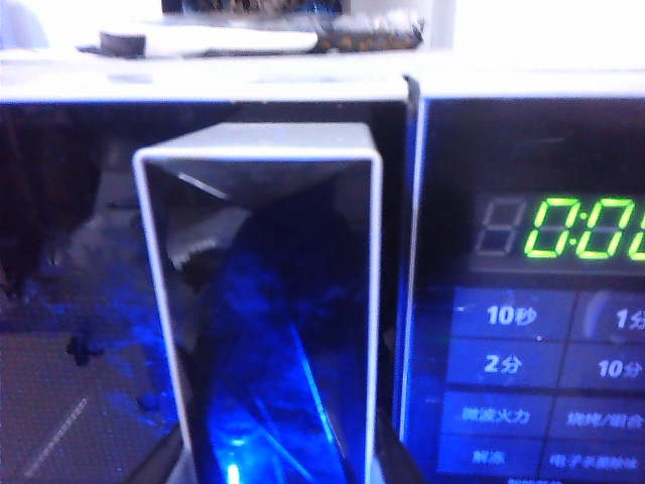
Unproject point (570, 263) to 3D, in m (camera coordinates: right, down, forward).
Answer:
(0.055, 0.005, 0.104)

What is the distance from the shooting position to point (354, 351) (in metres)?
0.079

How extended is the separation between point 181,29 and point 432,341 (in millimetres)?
183

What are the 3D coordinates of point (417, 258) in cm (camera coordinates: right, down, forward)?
(2.1, 0.4, 10.6)

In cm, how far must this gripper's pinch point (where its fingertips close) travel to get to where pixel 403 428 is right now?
4.2

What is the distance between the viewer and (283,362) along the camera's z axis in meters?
0.080

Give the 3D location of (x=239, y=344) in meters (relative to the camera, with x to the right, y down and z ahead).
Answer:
(-0.015, 0.018, 0.079)

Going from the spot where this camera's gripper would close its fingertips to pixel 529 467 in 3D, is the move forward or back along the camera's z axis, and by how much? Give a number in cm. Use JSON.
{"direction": "forward", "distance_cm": 3.0}

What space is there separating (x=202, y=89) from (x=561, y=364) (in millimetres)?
107

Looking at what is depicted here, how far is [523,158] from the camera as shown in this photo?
96 millimetres

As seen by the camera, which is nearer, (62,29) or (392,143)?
(392,143)

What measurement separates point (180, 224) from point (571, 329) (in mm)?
93

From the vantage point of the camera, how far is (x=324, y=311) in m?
0.076

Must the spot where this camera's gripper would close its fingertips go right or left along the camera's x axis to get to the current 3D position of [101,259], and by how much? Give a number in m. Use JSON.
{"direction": "left", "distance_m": 0.048}

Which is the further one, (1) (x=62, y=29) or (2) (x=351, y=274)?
(1) (x=62, y=29)

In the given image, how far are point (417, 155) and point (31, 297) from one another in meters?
0.104

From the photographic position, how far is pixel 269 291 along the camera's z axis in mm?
75

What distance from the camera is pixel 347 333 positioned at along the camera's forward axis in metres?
0.077

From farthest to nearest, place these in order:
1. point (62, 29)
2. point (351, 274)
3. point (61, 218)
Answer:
point (62, 29)
point (61, 218)
point (351, 274)

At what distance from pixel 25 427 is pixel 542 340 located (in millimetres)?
145

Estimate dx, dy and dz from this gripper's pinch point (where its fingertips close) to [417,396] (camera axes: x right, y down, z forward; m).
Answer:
(0.032, 0.003, 0.023)

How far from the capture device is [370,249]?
71mm

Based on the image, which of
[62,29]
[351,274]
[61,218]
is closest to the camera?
[351,274]

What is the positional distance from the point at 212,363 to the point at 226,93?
5.6cm

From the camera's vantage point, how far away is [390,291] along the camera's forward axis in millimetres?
113

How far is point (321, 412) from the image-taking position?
0.274 feet
